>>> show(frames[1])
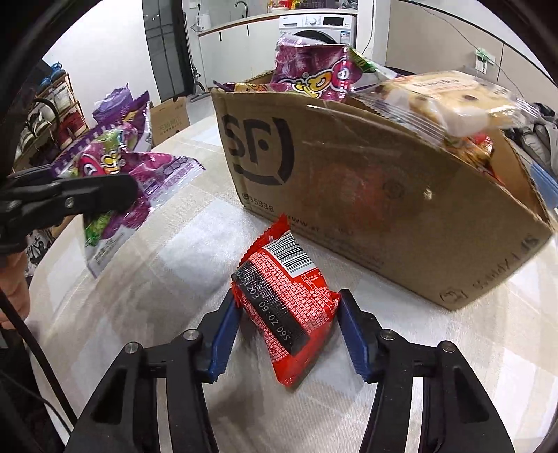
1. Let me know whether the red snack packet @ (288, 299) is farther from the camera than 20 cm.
No
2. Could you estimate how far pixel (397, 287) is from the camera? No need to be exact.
14 cm
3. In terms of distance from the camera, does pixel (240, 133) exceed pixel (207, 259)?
No
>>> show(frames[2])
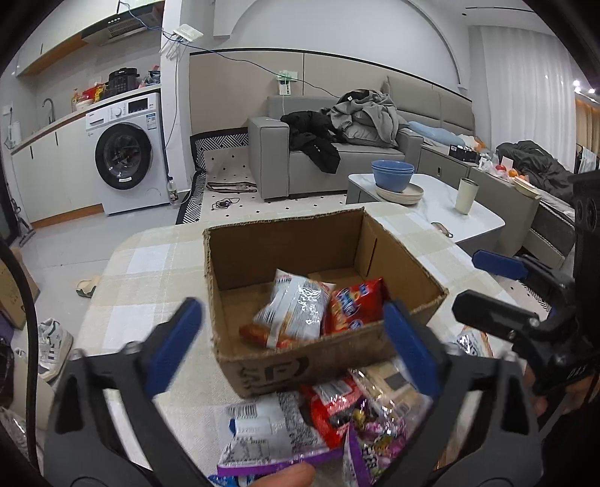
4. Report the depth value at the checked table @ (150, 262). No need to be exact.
40 cm
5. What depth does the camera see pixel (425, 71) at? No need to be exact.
240 cm
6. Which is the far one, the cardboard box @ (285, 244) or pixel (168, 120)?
Pixel (168, 120)
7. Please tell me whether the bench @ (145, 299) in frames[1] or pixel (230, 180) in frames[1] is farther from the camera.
Pixel (230, 180) in frames[1]
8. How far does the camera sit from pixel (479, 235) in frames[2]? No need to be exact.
73 cm
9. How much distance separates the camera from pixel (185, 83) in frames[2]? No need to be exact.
175 cm
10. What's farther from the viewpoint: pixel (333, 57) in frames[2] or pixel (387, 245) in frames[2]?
Pixel (333, 57) in frames[2]
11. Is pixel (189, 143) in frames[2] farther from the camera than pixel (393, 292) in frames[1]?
Yes
